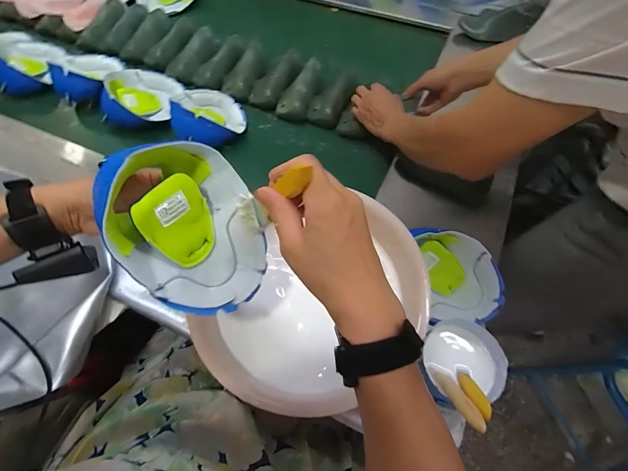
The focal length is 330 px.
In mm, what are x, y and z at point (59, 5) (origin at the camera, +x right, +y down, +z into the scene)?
(-742, -671, 967)

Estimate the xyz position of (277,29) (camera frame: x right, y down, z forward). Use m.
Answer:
(-0.116, -0.651, 1.047)

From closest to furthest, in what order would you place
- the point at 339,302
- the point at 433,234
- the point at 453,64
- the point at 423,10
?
the point at 339,302, the point at 433,234, the point at 453,64, the point at 423,10

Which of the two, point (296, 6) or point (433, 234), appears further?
point (296, 6)

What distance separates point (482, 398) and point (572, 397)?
1056 millimetres

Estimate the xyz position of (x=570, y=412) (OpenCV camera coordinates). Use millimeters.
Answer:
(838, 580, 1083)

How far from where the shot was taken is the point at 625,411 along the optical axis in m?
0.813

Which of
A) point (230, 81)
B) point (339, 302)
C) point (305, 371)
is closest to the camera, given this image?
point (339, 302)

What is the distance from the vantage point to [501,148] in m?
0.362

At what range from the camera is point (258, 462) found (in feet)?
1.459

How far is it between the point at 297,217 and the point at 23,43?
1.107m

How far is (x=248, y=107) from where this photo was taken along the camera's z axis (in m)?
0.832

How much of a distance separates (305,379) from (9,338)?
1.500 feet

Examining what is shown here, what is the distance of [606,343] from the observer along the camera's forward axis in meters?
1.118

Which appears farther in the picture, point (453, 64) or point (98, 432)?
point (453, 64)

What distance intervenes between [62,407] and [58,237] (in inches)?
11.25

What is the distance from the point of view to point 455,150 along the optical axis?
40.3 cm

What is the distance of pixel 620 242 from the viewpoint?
1.454ft

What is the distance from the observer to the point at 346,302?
0.235 m

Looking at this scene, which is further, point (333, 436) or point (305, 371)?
point (333, 436)

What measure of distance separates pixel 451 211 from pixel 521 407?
0.908m

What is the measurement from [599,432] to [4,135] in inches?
73.33

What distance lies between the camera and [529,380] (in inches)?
46.35
